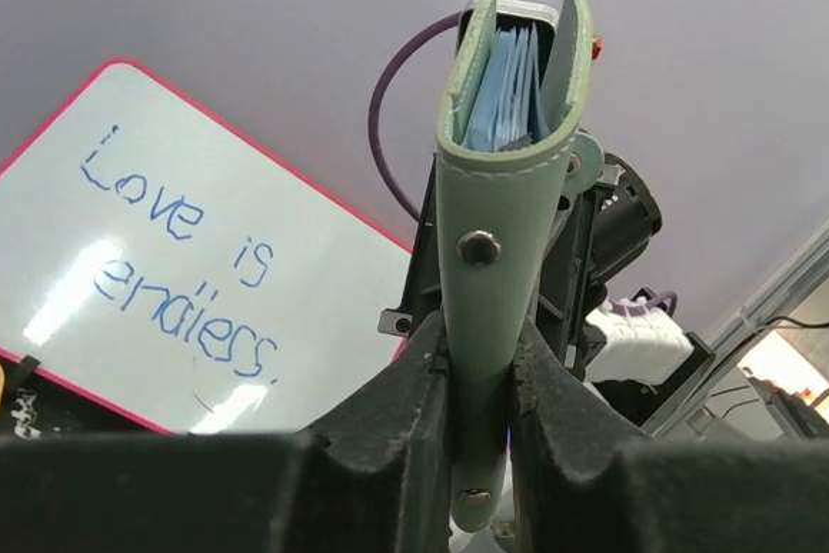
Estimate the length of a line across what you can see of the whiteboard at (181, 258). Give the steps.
Physical span ≈ 29.2 cm
Edge pixels: (89, 396), (257, 147)
Span in the image = √((257 − 89)² + (396 − 147)²) = 300 px
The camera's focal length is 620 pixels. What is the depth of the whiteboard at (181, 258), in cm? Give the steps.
Depth = focal length × physical span / span in the image = 620 × 29.2 / 300 = 60.3 cm
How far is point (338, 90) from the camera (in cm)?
71.8
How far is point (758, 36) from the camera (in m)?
0.710
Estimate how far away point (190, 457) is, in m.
0.033
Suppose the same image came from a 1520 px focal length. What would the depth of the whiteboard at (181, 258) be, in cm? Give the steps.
Depth = focal length × physical span / span in the image = 1520 × 29.2 / 300 = 147.9 cm
